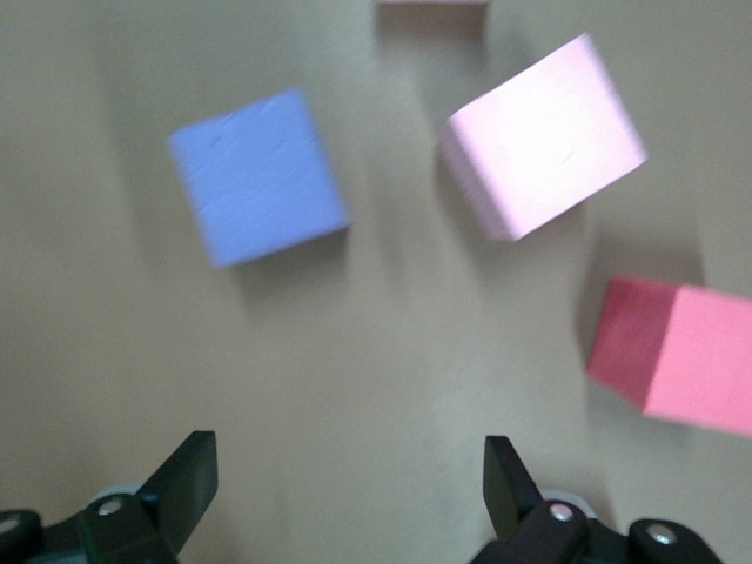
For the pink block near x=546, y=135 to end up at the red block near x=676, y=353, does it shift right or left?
Right.
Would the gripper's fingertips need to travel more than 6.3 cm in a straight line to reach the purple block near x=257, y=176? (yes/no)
Yes.
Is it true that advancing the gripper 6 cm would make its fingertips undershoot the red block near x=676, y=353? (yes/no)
No.
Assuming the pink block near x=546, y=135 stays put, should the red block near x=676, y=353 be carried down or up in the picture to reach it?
Up.
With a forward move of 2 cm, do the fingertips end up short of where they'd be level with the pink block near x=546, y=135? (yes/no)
Yes.
